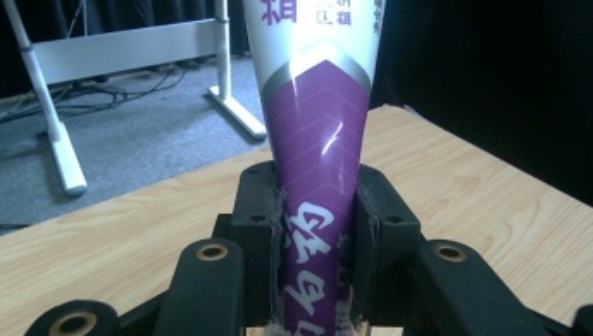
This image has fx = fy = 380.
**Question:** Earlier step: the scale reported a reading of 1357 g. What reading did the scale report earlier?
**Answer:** The scale reported 1357 g.

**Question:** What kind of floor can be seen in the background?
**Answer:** The floor looks like greyish-blue carpet.

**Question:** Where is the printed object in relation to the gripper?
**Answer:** It is held between the two black jaws of the gripper.

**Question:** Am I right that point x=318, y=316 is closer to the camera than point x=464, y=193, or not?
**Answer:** yes

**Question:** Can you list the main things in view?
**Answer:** Purple and white printed object, black gripper jaws, wood-grain tabletop, white metal frame, cables, carpet, dark curtain or backdrop

